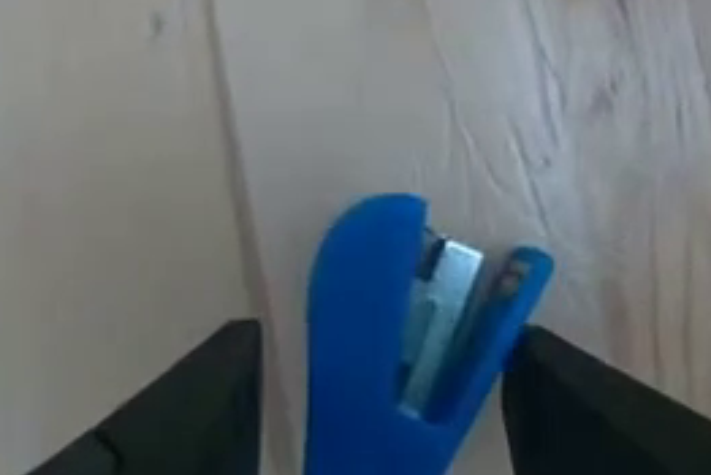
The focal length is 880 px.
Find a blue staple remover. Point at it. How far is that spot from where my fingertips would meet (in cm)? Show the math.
Where the fingertips would meet: at (387, 357), depth ≈ 10.9 cm
Blue staple remover: at (413, 316), depth ≈ 10.4 cm
Forward = object depth − fingertip depth = 10.4 − 10.9 = -0.5 cm
Right of the fingertips ≈ 0.3 cm
Down from the fingertips ≈ -0.6 cm
Distance = √(forward² + right² + down²) = √((-0.5)² + 0.3² + (-0.6)²) = 0.8 cm
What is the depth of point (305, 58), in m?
0.12
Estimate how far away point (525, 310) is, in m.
0.11
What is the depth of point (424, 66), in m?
0.12
